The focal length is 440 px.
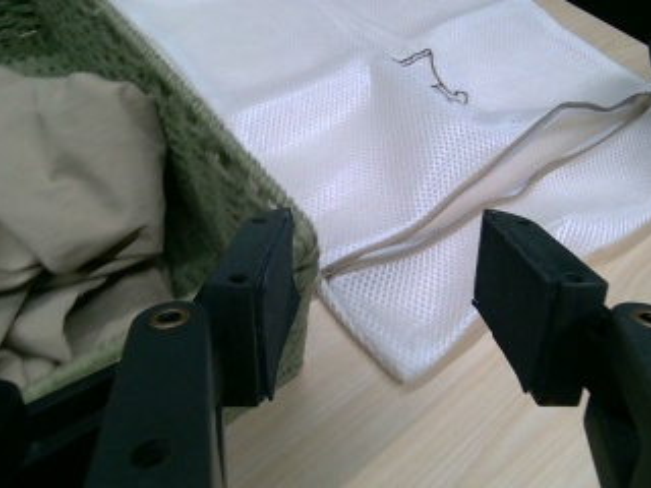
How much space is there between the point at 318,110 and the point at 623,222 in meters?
0.235

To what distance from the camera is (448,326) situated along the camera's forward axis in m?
0.243

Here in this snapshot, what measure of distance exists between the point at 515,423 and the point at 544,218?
13.3 centimetres

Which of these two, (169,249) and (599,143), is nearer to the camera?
(169,249)

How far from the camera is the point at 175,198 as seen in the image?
268 mm

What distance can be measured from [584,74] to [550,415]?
339 mm

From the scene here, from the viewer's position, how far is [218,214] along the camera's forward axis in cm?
21.3

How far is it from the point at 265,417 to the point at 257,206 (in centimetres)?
11.5

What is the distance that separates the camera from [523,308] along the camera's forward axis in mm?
82

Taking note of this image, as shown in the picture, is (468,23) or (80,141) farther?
(468,23)

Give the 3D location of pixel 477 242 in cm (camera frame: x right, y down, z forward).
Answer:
(10.0, -0.1, 28.3)

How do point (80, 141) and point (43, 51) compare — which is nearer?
point (80, 141)

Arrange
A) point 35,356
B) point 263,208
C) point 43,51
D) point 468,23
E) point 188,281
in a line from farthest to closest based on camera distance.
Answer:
point 468,23
point 43,51
point 188,281
point 35,356
point 263,208

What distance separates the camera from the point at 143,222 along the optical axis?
20.2 centimetres

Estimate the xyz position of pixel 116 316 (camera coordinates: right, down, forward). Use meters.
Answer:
(-0.097, 0.034, 0.214)

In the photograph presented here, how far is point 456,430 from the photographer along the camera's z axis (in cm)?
22.3

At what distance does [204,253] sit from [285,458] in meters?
0.122

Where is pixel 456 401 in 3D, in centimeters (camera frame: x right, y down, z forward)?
(7.0, 8.4, 23.1)

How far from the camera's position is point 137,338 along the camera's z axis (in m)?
0.070

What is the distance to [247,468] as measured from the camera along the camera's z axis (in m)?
0.210

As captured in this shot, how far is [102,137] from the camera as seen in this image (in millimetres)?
201

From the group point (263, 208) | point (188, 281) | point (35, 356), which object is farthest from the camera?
point (188, 281)

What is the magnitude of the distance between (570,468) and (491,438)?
0.042 metres
